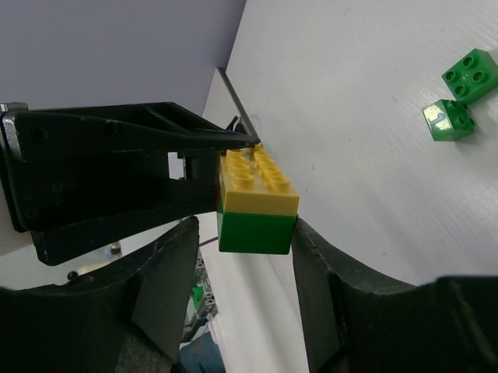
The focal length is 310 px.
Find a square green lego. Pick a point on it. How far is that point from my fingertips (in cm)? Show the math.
Where the fingertips would meet: pixel (244, 222), depth: about 14.9 cm
Square green lego: pixel (472, 78), depth: about 24.4 cm
Forward = object depth - fingertip depth = 24.4 - 14.9 = 9.5 cm
Right of the fingertips: about 18.1 cm
Down from the fingertips: about -10.5 cm
Distance = sqrt(forward^2 + right^2 + down^2) = sqrt(9.5^2 + 18.1^2 + (-10.5)^2) = 23.0 cm
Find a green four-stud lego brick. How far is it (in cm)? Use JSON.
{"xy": [253, 233], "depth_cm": 13.1}
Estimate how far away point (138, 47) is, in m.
0.666
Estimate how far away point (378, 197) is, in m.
0.361
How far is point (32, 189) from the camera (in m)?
0.153
